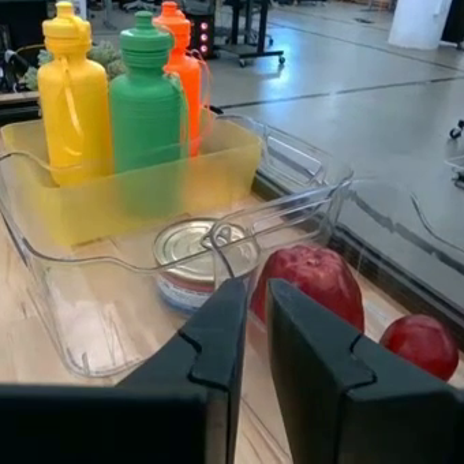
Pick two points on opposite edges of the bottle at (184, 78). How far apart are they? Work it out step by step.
Actual span ≈ 16.2 cm
Opposite edges: (166, 1), (200, 140)
Span in pixels = √((200 - 166)² + (140 - 1)²) = 143 px
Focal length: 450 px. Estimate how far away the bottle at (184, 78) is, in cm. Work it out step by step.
Distance = focal length · actual span / span in pixels = 450 · 16.2 / 143 = 51.0 cm
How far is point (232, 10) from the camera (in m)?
4.877
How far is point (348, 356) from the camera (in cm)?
6.6
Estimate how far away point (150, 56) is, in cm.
40.3
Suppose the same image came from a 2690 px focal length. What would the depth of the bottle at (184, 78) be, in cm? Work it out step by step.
Distance = focal length · actual span / span in pixels = 2690 · 16.2 / 143 = 304.7 cm
